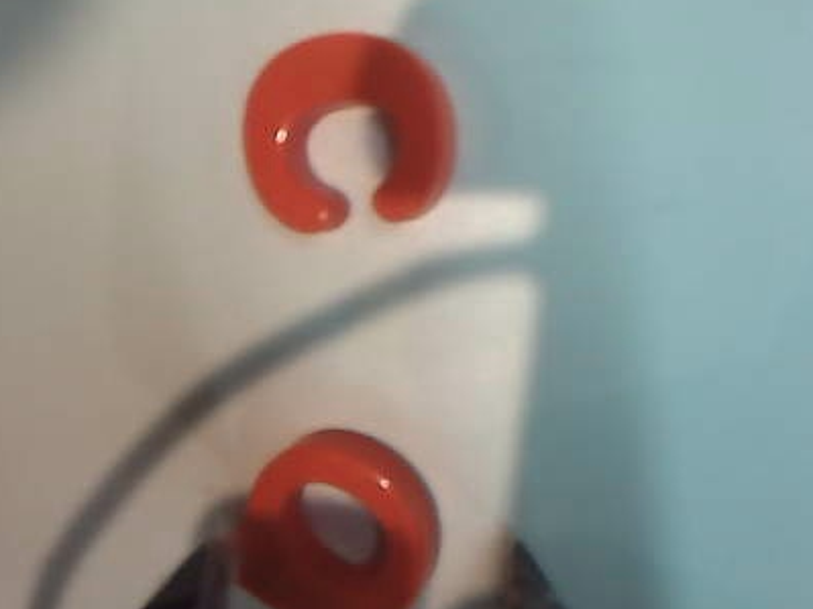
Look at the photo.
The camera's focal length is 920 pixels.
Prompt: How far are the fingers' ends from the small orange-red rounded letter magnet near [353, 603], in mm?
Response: 11

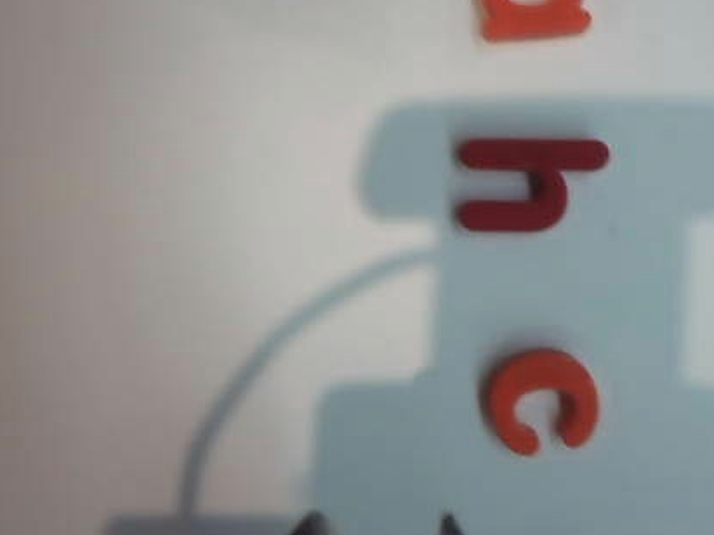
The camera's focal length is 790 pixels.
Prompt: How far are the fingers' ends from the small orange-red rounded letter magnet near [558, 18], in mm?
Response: 116

